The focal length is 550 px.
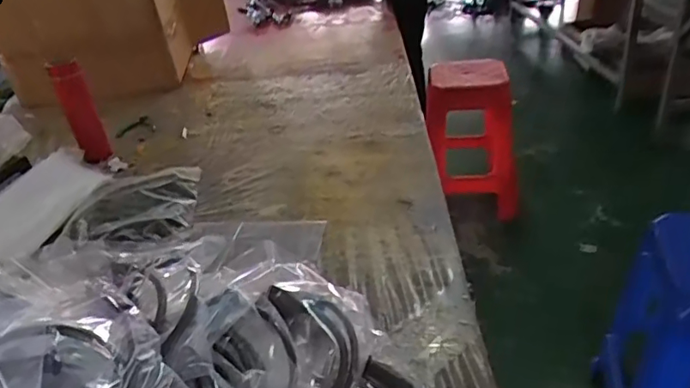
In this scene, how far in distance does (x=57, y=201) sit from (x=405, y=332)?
0.75 m

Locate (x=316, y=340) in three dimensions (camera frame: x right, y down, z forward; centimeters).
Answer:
(-3.2, 16.5, 62.5)

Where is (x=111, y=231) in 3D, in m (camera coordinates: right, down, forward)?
(-0.390, 0.063, 0.927)

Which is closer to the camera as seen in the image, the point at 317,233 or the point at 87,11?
the point at 317,233

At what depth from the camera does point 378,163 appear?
115.1 centimetres

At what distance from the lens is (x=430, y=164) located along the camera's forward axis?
3.866 feet

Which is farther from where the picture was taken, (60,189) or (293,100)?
(293,100)

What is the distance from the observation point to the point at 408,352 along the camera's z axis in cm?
68.0

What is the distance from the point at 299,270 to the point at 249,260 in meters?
0.07

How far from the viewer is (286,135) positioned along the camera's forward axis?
1.34m

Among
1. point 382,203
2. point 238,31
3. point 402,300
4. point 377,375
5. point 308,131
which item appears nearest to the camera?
point 377,375

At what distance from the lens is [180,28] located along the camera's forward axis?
1777 millimetres

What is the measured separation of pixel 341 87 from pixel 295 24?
0.90 metres

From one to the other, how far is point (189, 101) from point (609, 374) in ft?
4.34

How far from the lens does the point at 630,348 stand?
1.39 metres

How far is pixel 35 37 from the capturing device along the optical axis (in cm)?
160.0

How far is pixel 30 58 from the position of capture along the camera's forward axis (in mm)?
1632

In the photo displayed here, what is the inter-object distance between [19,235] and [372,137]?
727 millimetres

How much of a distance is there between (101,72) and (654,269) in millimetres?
1630

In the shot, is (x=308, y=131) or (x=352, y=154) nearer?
(x=352, y=154)

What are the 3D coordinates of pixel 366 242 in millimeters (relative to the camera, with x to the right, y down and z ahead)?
(34, 79, 900)

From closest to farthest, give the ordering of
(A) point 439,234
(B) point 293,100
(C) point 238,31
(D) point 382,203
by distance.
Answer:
(A) point 439,234 < (D) point 382,203 < (B) point 293,100 < (C) point 238,31

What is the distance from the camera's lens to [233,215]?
102.1cm
